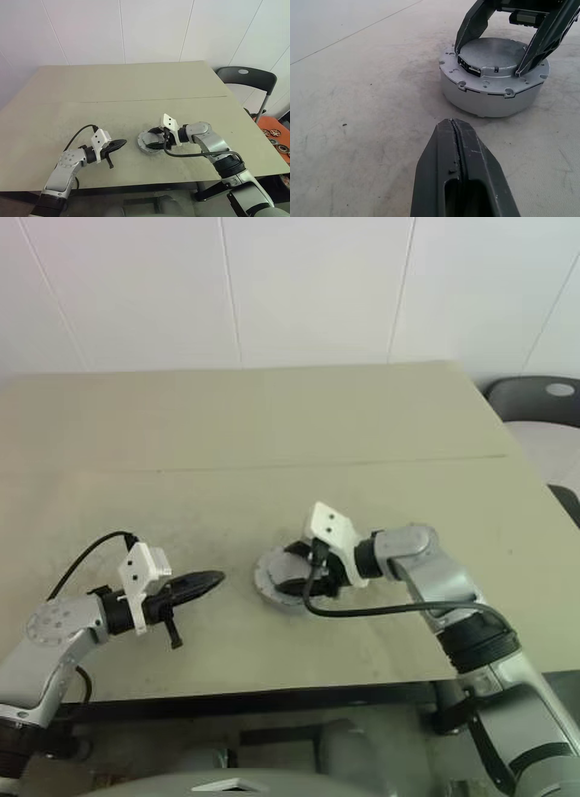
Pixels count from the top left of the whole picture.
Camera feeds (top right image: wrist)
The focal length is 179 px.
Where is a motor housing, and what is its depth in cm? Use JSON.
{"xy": [491, 92], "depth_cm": 12.3}
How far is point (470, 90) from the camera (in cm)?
12.9
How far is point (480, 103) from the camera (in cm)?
13.2
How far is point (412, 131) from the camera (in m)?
0.136
